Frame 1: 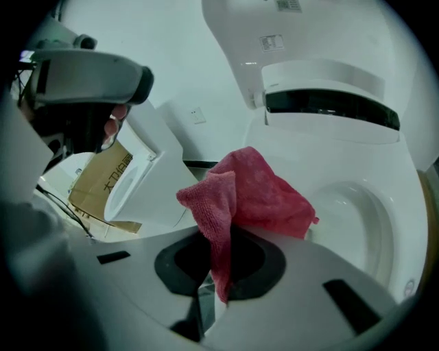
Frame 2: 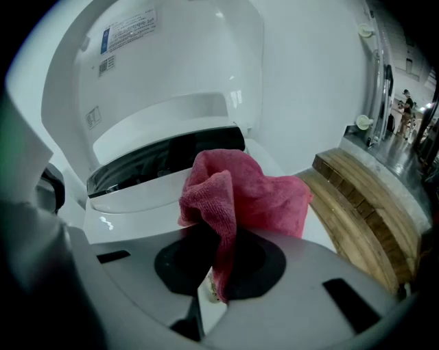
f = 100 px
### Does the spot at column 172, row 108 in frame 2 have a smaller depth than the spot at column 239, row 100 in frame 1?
yes

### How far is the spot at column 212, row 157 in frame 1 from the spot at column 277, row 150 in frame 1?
0.627m

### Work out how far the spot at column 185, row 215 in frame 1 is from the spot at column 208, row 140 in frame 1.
0.574m

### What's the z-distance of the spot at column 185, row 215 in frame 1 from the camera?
0.731m

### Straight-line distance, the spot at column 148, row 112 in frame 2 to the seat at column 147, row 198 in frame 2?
0.152m

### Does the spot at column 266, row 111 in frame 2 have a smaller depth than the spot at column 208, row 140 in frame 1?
yes

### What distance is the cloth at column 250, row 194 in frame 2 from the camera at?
0.099m

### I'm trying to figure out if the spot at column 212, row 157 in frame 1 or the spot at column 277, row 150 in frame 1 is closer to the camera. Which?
the spot at column 277, row 150 in frame 1

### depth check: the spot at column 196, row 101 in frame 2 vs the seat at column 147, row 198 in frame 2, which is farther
the spot at column 196, row 101 in frame 2

